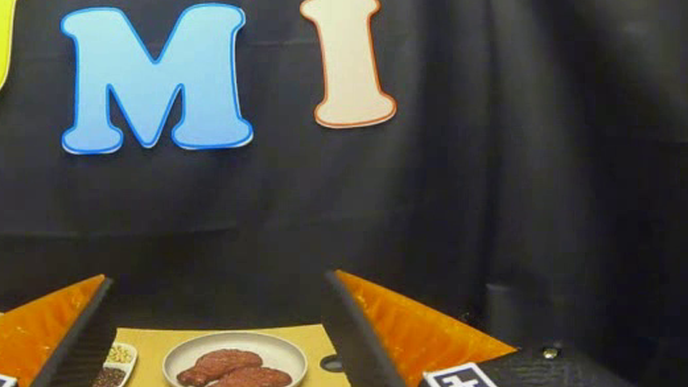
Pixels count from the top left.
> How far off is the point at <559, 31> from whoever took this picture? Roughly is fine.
72 cm
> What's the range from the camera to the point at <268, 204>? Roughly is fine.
80 cm
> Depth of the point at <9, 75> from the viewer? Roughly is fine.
59 cm
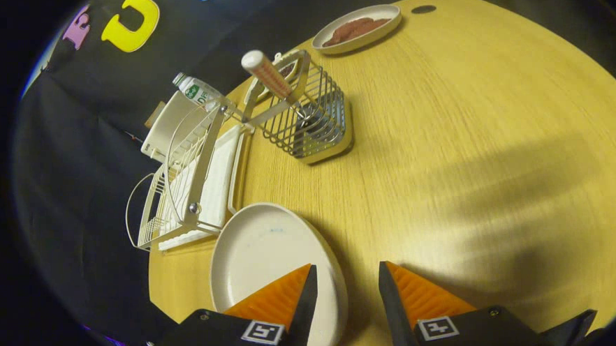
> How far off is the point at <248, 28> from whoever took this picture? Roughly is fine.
57 cm
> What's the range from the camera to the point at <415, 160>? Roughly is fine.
18 cm
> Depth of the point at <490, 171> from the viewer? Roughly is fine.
13 cm
